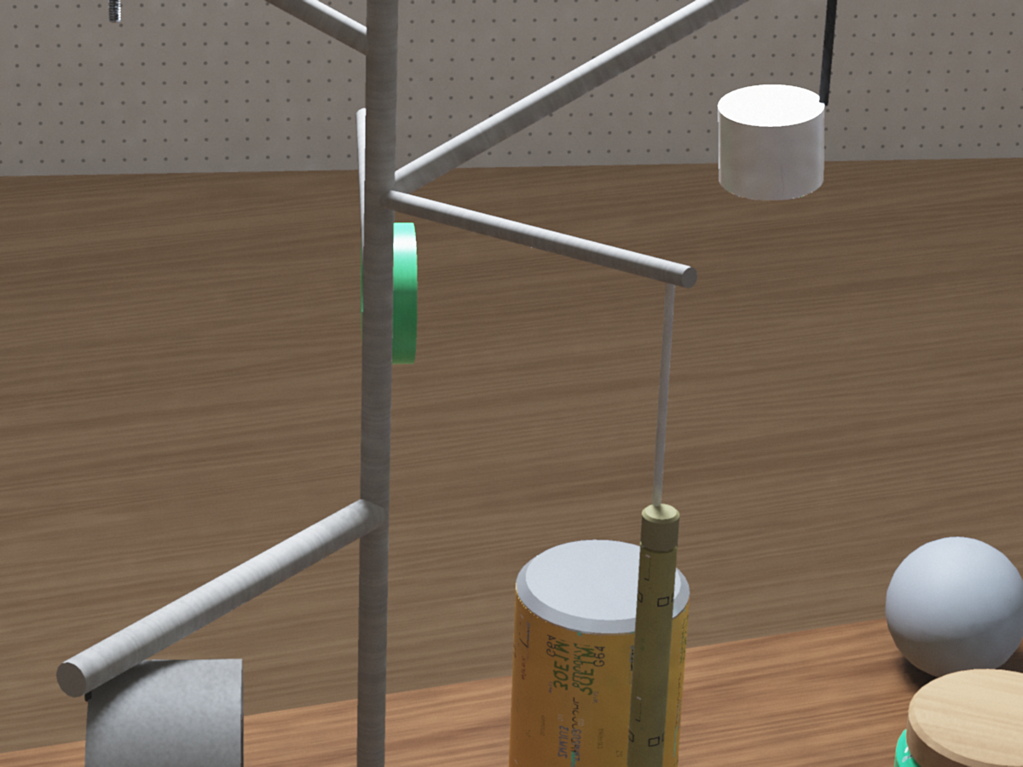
I'd like the distance from the camera to the ball at (x=956, y=607). Answer in cm. Reply in plain English. The picture puts the ball at (x=956, y=607) at a depth of 141.4 cm.
Along the viewing direction, how far away is the cap at (x=771, y=142)? Answer in cm. Reply in plain English. The depth of the cap at (x=771, y=142) is 108.5 cm.
Where along the depth axis is the surface at (x=146, y=718), counting from the camera? Answer in cm. Reply in plain English. The distance between the lens and the surface at (x=146, y=718) is 96.7 cm.
